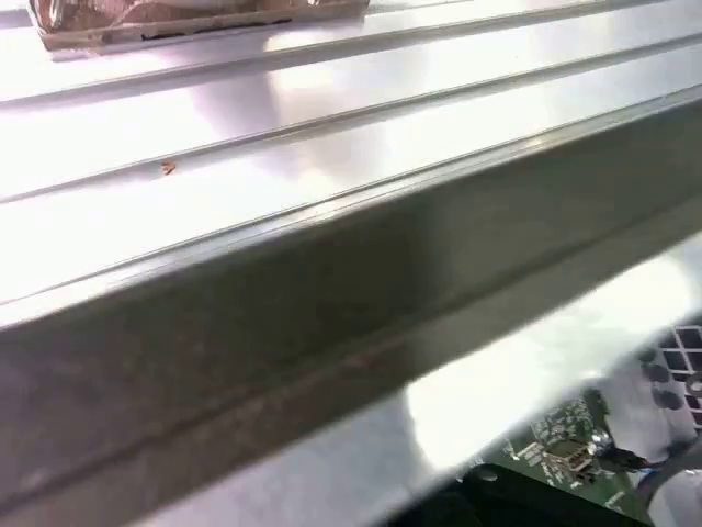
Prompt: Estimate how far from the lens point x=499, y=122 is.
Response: 26.1 cm

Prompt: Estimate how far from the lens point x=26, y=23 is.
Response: 18.5 cm

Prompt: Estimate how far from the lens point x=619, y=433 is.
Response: 23.9 cm

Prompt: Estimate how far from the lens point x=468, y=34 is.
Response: 26.5 cm

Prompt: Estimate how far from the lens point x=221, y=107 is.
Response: 20.9 cm

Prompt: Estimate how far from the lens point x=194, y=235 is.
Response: 19.3 cm

